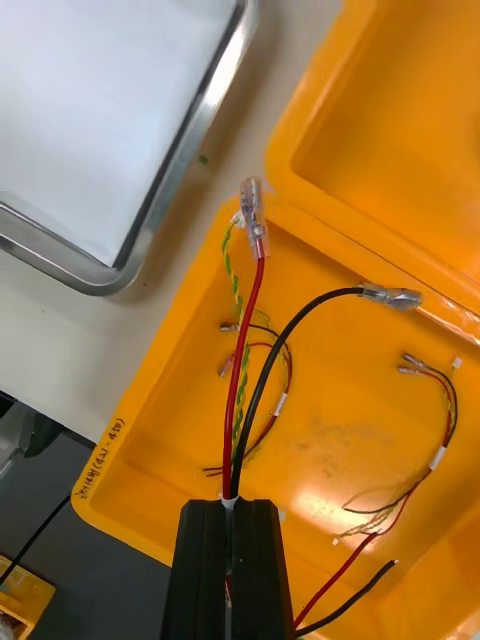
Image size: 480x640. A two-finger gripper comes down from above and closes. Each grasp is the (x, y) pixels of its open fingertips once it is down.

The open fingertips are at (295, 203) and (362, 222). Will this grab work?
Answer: No

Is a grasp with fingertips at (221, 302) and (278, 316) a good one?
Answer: Yes

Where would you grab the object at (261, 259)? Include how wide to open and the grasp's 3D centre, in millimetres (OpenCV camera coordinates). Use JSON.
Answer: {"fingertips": [[224, 258], [286, 279]], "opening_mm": 27, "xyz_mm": [10, -21, 164]}

